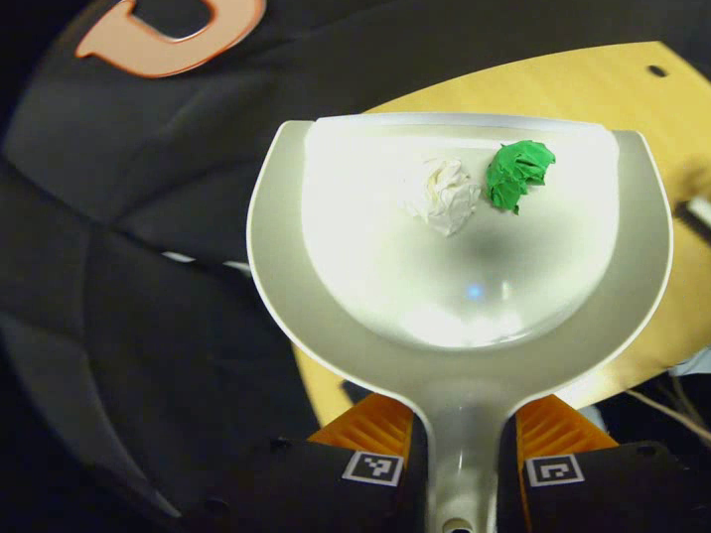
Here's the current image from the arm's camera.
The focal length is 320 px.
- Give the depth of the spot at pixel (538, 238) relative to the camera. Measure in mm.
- Approx. 134 mm.
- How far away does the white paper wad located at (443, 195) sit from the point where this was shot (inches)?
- Approx. 5.7 in.
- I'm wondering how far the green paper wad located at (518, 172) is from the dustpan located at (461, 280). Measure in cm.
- Approx. 6.8 cm.
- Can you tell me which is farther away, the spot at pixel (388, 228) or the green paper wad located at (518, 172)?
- The spot at pixel (388, 228).
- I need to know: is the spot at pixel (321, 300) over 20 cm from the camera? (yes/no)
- No.
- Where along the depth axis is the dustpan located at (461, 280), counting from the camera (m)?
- Approx. 0.146 m.
